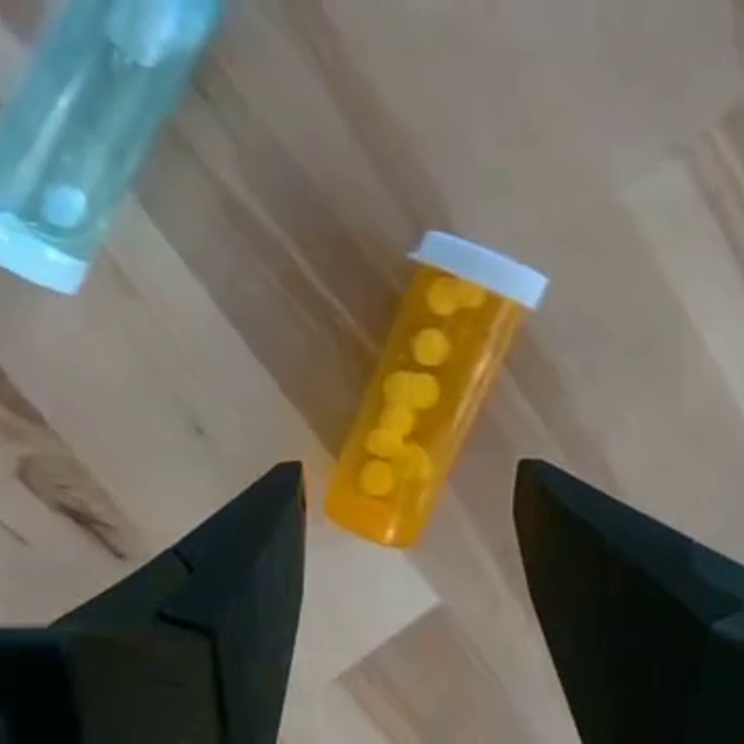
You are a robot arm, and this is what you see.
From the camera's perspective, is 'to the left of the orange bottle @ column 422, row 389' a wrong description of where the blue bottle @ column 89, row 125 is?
No

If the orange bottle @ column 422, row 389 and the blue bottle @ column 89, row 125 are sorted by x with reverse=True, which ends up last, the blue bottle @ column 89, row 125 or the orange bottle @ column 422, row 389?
The blue bottle

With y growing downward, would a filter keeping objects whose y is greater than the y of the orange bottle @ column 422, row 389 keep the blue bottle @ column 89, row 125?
No

